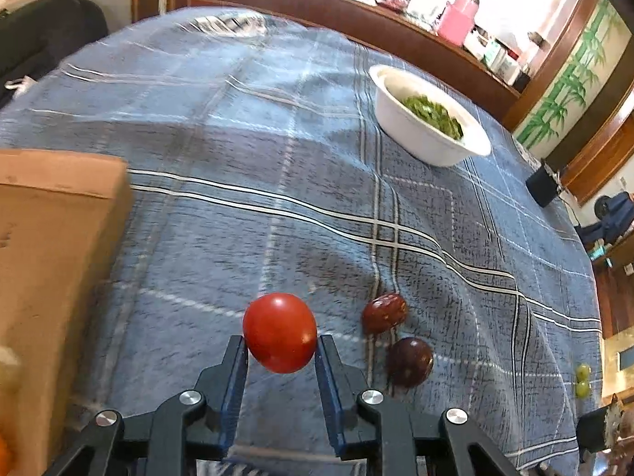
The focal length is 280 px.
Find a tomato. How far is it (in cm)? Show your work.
Position in the image: (280, 326)
Edges: (279, 292), (279, 373)
Size in the image = 373 - 292 = 81 px
Physical size ≈ 3.3 cm
Distance from the camera = focal length · physical size / size in the image = 280 · 3.3 / 81 = 11.4 cm
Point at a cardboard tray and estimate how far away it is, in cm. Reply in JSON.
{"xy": [60, 216], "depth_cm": 14.8}
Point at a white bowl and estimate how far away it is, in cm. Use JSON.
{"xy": [413, 133], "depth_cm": 21.9}
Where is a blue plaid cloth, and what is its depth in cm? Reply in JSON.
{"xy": [267, 177], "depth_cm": 19.8}
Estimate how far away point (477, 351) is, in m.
0.156
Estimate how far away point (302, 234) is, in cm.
17.7
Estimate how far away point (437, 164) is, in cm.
24.3
